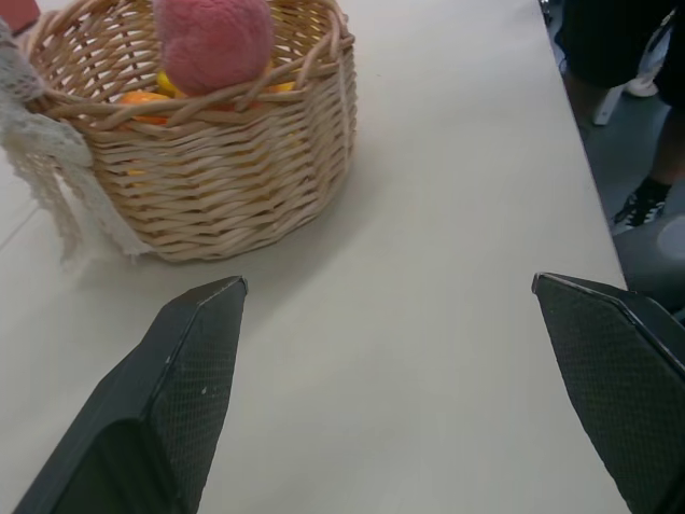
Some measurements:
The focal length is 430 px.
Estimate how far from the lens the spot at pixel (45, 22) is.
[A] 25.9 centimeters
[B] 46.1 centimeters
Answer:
[A] 25.9 centimeters
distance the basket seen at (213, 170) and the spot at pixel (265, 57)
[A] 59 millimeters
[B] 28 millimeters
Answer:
[A] 59 millimeters
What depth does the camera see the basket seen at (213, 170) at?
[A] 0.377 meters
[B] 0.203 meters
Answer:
[B] 0.203 meters
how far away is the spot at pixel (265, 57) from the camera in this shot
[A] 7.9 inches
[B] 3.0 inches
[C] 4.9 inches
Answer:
[A] 7.9 inches
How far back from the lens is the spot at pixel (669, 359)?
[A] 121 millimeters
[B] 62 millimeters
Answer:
[B] 62 millimeters
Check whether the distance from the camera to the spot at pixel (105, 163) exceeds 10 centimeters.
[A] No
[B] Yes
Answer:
[B] Yes
